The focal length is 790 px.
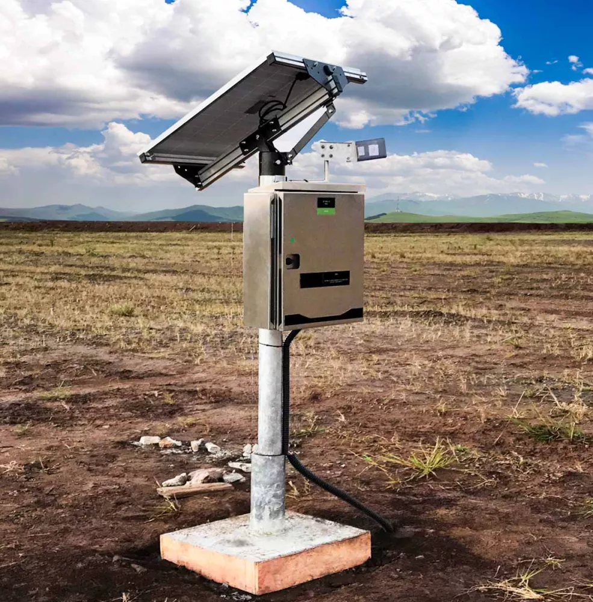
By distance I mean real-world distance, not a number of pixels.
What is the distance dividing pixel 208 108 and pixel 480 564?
2.95 meters

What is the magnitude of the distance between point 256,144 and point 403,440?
11.3ft

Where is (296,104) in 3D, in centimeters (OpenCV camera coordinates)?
(0, -111, 450)

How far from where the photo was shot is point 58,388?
9.43m

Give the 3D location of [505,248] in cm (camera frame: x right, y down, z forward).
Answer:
(1096, -276, 4162)

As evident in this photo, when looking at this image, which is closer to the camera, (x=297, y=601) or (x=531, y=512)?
(x=297, y=601)

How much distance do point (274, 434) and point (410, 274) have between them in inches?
856

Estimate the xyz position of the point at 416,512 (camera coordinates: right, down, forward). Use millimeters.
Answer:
(810, 1426, 5363)

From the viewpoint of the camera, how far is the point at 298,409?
815 cm

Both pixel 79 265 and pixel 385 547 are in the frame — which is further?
pixel 79 265

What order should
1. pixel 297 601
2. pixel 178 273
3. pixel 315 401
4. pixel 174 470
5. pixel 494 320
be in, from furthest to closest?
pixel 178 273
pixel 494 320
pixel 315 401
pixel 174 470
pixel 297 601

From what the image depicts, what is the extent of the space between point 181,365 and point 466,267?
19.7 meters

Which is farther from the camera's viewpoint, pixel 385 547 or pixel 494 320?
pixel 494 320

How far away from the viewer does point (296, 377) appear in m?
9.66

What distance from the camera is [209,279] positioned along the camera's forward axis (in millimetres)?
23828

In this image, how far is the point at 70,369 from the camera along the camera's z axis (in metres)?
10.5

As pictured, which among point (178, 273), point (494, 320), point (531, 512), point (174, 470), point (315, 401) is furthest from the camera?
point (178, 273)

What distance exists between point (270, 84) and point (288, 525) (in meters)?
2.54

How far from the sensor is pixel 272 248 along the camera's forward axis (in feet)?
13.6

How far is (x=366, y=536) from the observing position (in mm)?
4641

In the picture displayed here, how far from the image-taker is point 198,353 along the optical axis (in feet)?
37.2

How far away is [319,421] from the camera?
770 cm

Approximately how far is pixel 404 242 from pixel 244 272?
47.4 m
